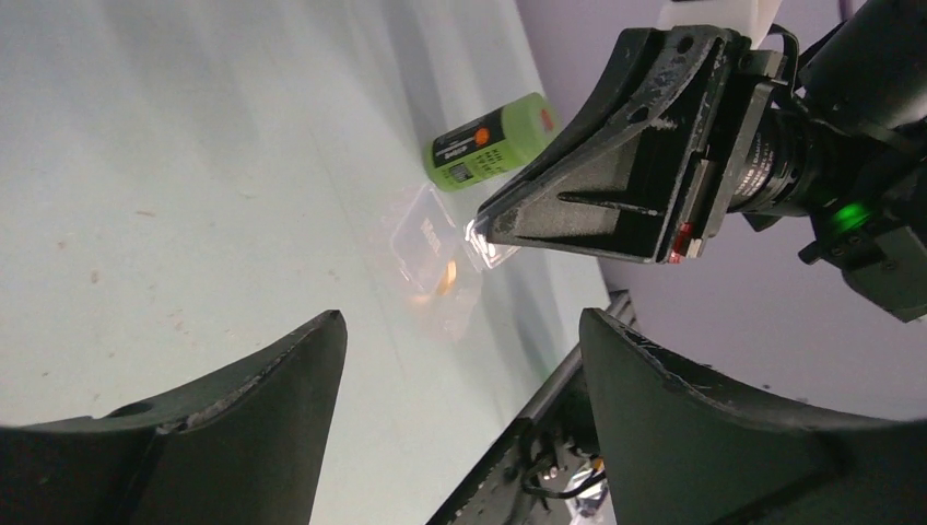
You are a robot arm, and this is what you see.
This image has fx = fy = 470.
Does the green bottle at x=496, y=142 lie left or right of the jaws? right
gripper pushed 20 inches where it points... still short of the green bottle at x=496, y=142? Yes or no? no
